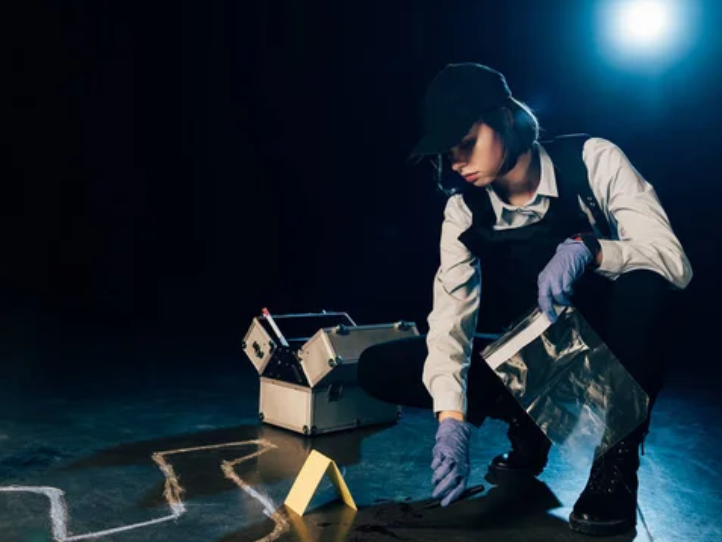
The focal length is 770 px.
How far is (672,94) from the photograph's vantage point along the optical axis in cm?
669

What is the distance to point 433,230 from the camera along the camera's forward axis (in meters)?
7.38

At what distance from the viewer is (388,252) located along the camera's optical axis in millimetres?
7599

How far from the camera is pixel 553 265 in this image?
2119mm

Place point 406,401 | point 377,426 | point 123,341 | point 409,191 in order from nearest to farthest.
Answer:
1. point 406,401
2. point 377,426
3. point 123,341
4. point 409,191

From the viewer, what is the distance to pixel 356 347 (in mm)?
3148

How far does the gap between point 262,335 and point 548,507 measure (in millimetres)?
1464

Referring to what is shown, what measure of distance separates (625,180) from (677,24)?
4889 mm

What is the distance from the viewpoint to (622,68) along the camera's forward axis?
21.8 ft

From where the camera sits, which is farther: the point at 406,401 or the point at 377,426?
the point at 377,426

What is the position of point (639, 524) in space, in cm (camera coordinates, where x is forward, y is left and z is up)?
(227, -81, -74)

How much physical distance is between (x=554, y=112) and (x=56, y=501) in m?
5.49

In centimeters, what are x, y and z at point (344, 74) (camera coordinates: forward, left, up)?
(728, 16, 185)

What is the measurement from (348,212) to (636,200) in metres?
5.46

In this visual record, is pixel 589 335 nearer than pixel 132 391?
Yes

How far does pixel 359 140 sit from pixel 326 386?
4543mm

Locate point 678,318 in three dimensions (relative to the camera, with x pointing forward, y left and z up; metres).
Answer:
(2.32, -0.95, -0.14)

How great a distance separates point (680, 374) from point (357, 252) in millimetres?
3426

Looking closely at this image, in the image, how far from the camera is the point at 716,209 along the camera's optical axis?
7085 millimetres

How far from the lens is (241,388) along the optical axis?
13.8 feet

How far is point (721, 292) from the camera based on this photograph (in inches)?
291

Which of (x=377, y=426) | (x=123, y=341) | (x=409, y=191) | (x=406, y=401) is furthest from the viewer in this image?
(x=409, y=191)

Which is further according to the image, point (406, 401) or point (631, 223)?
point (406, 401)
